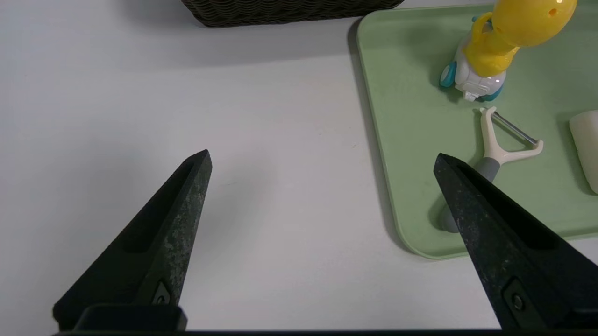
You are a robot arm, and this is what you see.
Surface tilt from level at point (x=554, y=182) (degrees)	0
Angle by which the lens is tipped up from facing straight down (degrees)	16
